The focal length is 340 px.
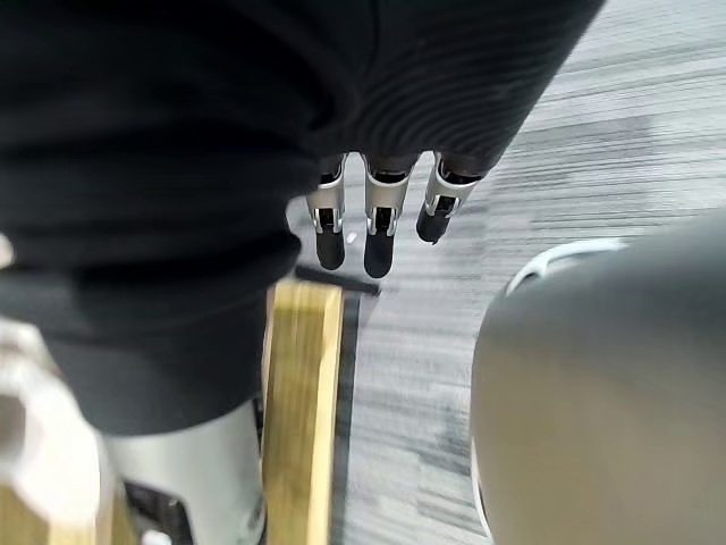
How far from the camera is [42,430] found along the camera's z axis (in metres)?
0.256

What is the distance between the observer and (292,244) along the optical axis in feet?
0.205

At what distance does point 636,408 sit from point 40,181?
13.3 cm

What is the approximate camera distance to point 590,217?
0.489 meters

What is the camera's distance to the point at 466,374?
56.0cm

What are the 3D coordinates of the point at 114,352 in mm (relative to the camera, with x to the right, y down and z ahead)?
(-33, 9, 47)

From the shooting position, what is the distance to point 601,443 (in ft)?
0.325

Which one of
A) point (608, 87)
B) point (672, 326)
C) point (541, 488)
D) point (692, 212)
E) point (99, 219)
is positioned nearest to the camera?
point (99, 219)

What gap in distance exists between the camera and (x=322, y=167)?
0.111 metres

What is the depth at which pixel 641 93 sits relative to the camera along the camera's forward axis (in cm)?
46.8

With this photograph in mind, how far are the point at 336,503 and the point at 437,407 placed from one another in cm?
29.1

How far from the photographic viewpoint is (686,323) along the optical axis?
0.087 meters

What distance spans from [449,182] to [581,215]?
0.474m

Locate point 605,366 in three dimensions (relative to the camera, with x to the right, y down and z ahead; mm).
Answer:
(75, 23, 100)

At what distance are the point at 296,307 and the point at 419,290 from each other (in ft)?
0.712

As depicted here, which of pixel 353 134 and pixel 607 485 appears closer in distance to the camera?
pixel 353 134

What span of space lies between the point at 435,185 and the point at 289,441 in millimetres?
553

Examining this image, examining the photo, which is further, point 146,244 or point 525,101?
point 525,101

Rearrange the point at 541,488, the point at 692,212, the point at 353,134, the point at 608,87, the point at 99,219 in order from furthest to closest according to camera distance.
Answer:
the point at 608,87, the point at 692,212, the point at 541,488, the point at 353,134, the point at 99,219

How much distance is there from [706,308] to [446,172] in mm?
83

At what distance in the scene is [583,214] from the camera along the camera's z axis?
493 mm

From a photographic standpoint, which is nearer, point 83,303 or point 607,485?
point 83,303

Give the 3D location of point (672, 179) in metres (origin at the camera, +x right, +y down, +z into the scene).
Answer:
(0.426, -0.141, 0.445)
